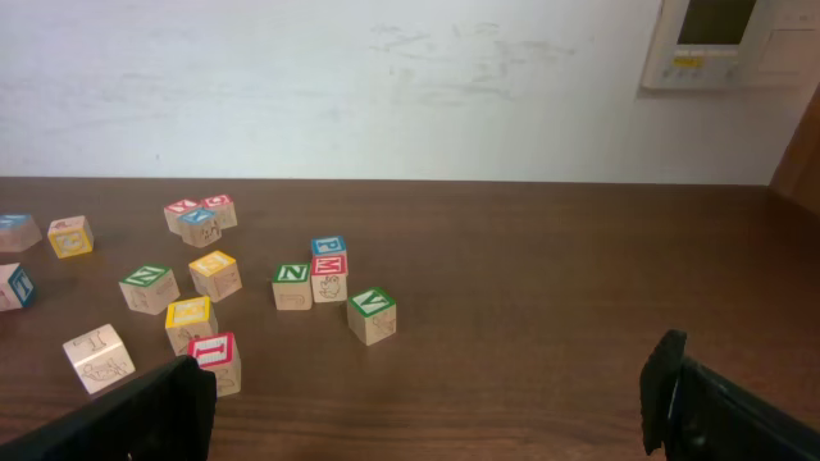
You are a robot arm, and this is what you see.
### What is the direct line distance between the yellow cube at <69, 231> and the ladybug-marked cube at <149, 287>? In millimetres, please. Tell me briefly.
approx 164mm

### Pick the farther one: the blue-lettered cube at <200, 231> or the ladybug-marked cube at <149, 287>. Tell me briefly.
The blue-lettered cube, by depth.

### Before I pick it up, is the blue-lettered cube at <200, 231> wider than 87mm? Return a boolean.
false

